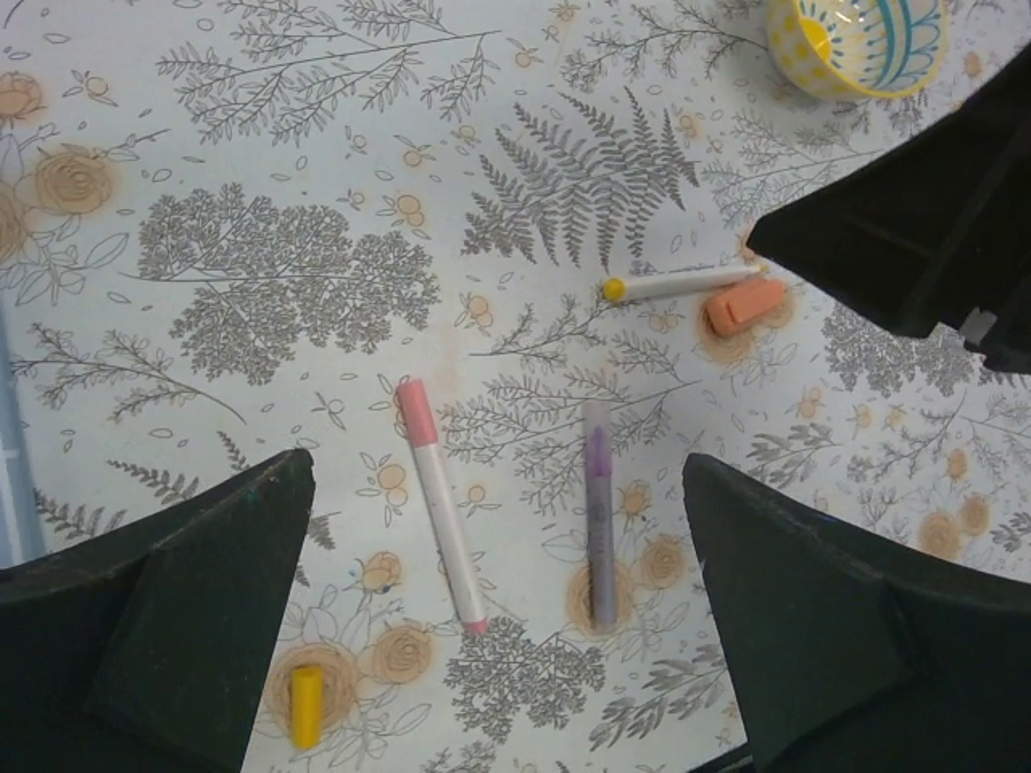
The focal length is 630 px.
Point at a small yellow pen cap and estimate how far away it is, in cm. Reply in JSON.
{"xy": [306, 680], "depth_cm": 27.0}
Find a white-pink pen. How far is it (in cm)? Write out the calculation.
Position in the image: (421, 425)
Opposite edges: (408, 382), (477, 632)
Size in pixels = sqrt((477 - 408)^2 + (632 - 382)^2) = 259 px
Physical size: about 12.2 cm
Depth = focal length * physical size / size in pixels = 630 * 12.2 / 259 = 29.7 cm
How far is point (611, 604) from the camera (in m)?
0.326
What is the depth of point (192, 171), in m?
0.277
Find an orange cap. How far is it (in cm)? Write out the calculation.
Position in the image: (735, 310)
Opposite edges: (737, 283), (756, 321)
Size in pixels = sqrt((756 - 737)^2 + (321 - 283)^2) = 42 px
Physical size: about 2.4 cm
Depth = focal length * physical size / size in pixels = 630 * 2.4 / 42 = 36.0 cm
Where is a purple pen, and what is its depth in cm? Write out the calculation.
Position in the image: (596, 411)
Opposite edges: (595, 401), (605, 630)
Size in pixels = sqrt((605 - 595)^2 + (630 - 401)^2) = 229 px
Physical size: about 11.9 cm
Depth = focal length * physical size / size in pixels = 630 * 11.9 / 229 = 32.7 cm
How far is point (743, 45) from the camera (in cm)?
39.5
